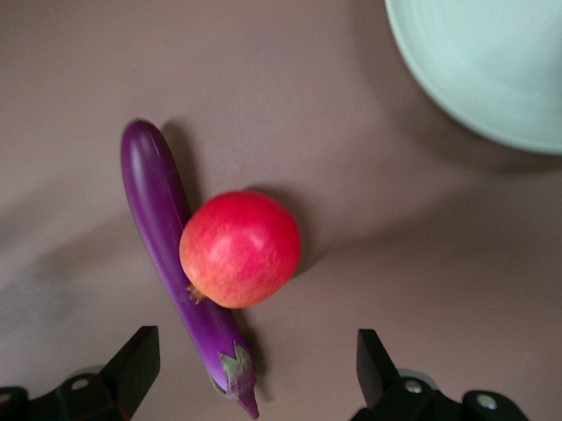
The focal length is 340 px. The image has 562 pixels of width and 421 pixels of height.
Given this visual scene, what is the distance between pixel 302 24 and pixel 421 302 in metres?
0.221

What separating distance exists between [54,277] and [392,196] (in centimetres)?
30.9

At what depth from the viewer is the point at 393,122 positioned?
0.235 m

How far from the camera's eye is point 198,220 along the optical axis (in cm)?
21.6

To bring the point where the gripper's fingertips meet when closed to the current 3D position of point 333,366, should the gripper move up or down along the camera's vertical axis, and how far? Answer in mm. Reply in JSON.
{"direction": "down", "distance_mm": 68}

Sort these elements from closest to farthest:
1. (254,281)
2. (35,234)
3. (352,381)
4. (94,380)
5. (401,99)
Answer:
(94,380) < (254,281) < (401,99) < (352,381) < (35,234)

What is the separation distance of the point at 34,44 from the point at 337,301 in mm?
322

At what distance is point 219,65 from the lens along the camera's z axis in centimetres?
25.2

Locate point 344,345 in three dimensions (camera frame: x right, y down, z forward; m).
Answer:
(0.050, 0.108, 0.274)

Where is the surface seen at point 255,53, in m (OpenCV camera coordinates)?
(-0.020, -0.115, 0.245)

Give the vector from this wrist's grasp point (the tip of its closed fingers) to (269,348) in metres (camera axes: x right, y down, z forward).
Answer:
(-0.001, 0.056, 0.124)

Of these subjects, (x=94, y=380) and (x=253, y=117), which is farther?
(x=253, y=117)

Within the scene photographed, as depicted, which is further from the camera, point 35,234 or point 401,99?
point 35,234

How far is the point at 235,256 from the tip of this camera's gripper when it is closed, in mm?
55

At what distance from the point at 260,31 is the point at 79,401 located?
238 mm

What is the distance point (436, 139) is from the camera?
232 millimetres

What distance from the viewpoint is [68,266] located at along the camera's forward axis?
30.8 centimetres

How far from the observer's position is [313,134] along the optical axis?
248 millimetres

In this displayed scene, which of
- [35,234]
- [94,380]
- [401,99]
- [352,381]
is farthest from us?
[35,234]

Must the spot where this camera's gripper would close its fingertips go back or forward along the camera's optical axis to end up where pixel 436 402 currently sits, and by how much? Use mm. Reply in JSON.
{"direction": "back", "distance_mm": 63}

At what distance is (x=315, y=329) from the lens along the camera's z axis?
0.908ft

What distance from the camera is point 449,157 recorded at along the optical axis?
23.3 cm

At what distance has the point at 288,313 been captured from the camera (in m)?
0.278

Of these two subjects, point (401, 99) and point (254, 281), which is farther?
point (401, 99)

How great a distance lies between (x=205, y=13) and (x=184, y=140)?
0.308 ft

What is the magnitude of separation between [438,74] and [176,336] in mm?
289

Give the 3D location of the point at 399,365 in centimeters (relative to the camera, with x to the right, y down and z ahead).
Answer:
(9.2, 12.2, 26.9)
